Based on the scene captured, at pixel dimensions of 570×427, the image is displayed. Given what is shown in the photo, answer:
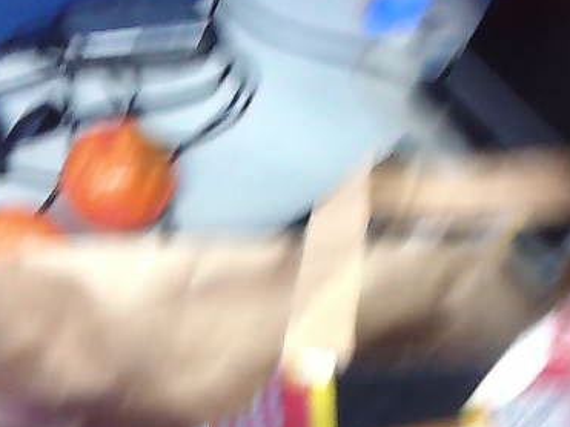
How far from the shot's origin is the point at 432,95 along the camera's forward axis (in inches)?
22.06

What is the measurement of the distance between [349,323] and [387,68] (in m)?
0.417

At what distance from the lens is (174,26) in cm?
56.1

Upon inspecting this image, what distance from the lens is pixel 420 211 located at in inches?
10.35

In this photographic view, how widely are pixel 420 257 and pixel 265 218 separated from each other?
0.265 metres

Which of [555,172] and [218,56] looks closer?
[555,172]

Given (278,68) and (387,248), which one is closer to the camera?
(387,248)

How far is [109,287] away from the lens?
0.773 ft

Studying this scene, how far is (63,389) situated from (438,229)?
145 mm

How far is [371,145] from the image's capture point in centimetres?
57.3

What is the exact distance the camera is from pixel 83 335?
8.95 inches

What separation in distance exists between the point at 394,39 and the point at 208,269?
394 mm

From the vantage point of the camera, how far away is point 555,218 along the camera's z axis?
264 mm

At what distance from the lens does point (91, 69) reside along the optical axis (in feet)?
1.797

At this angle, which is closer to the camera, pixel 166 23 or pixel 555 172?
pixel 555 172

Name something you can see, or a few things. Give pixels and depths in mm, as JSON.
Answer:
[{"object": "blurred paper bag", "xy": [122, 326], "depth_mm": 234}]

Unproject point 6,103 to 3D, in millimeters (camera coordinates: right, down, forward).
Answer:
(-215, -85, 533)

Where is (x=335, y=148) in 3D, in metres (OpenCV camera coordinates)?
(0.040, -0.052, 0.566)
